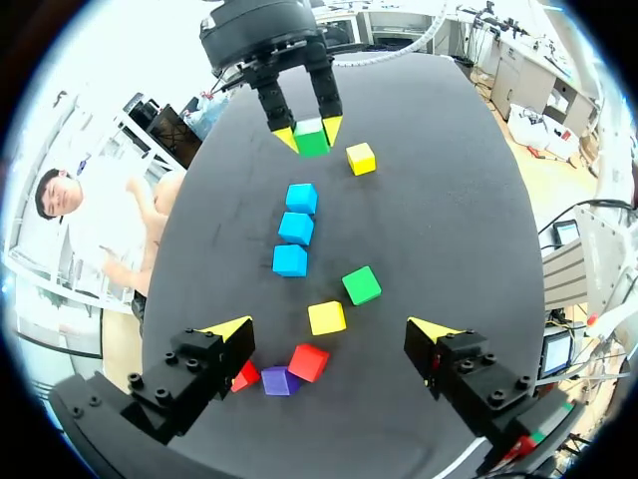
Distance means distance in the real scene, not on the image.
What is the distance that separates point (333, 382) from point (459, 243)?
0.711 ft

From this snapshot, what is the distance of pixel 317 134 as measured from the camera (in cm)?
18.4

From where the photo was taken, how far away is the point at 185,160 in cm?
160.5

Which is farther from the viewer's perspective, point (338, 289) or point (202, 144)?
point (202, 144)

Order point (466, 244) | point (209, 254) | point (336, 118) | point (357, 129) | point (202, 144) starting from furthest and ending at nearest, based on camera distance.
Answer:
point (202, 144)
point (357, 129)
point (209, 254)
point (466, 244)
point (336, 118)

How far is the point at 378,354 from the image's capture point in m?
0.198

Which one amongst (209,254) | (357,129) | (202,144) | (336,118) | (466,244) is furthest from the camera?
(202,144)

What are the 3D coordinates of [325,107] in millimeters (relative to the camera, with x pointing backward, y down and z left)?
(-163, -125, 3)

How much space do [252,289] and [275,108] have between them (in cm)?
21.6

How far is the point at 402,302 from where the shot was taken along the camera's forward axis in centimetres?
21.2

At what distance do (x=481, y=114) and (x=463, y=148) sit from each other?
0.145 m

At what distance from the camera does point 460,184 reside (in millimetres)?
243

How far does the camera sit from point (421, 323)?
91 mm

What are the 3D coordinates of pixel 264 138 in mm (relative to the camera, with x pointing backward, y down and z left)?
(-363, -208, 126)

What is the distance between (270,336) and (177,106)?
2.523m

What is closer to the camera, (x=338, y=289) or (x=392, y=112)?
(x=338, y=289)

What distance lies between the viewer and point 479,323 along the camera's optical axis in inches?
7.06

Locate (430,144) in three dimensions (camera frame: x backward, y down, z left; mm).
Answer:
(-275, -156, -159)

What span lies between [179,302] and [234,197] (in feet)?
0.673

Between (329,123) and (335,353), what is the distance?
0.239 metres

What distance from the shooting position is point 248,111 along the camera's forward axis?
430 millimetres

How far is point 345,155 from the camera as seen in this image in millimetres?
299

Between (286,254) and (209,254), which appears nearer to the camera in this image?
(286,254)
